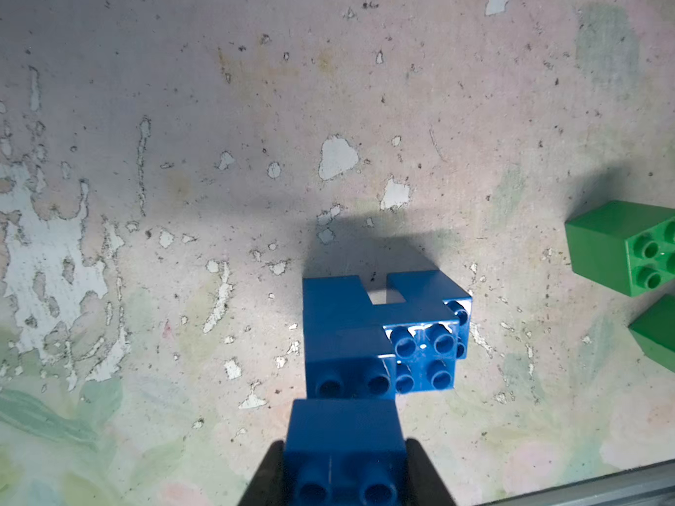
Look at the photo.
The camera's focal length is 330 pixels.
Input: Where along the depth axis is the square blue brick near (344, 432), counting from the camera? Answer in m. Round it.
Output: The camera is 0.08 m from the square blue brick near (344, 432).
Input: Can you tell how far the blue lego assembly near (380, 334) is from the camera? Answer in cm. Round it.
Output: 13 cm, roughly.
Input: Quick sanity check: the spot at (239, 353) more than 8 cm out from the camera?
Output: Yes.
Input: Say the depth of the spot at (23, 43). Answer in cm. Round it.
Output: Roughly 14 cm from the viewpoint.
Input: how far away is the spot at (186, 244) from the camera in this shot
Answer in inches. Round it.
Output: Depth: 7 in.
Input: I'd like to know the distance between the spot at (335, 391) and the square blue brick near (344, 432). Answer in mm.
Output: Best guess: 32 mm.
